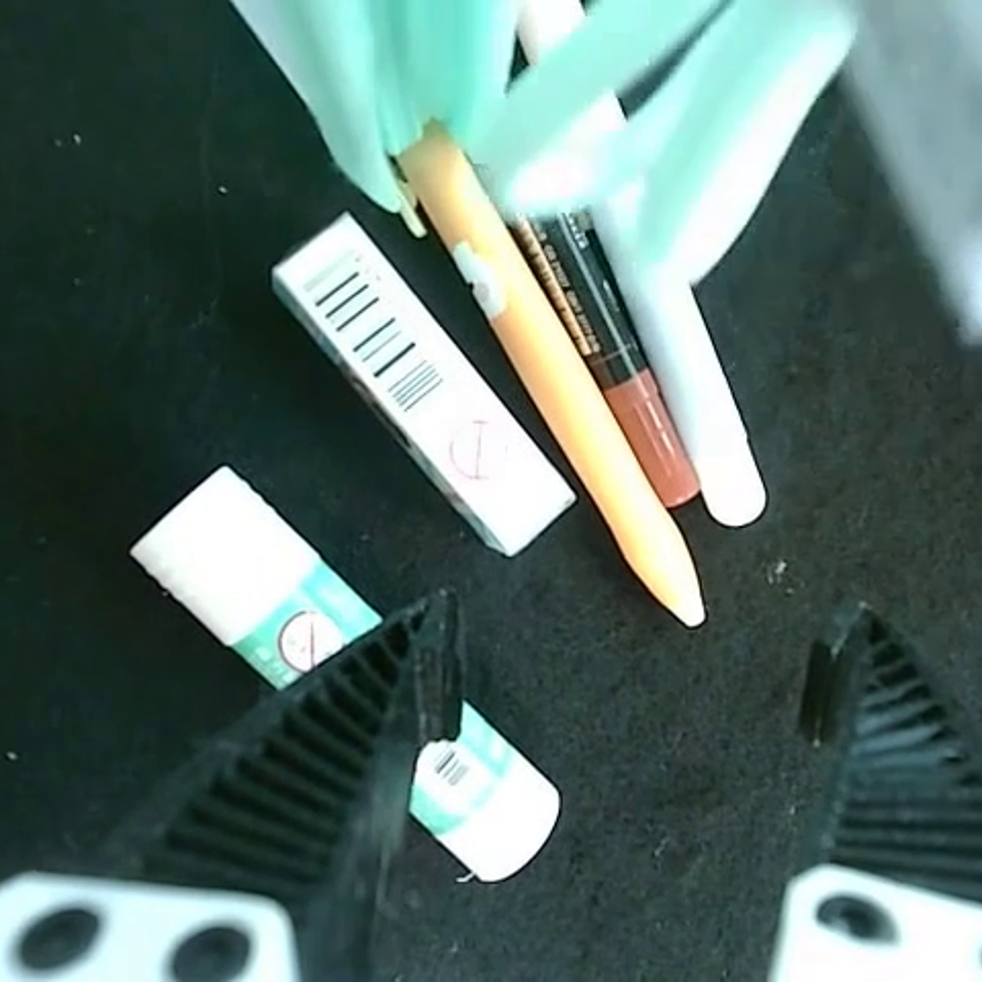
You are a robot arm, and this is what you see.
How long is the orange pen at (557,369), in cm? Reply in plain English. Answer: 10.6cm, roughly.
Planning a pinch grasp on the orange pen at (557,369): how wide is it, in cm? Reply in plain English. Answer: 1.1cm wide.
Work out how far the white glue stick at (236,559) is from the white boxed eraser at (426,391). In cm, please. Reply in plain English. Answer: About 4.3cm.
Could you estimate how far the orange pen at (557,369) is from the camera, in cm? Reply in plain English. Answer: Estimated at 17.1cm.
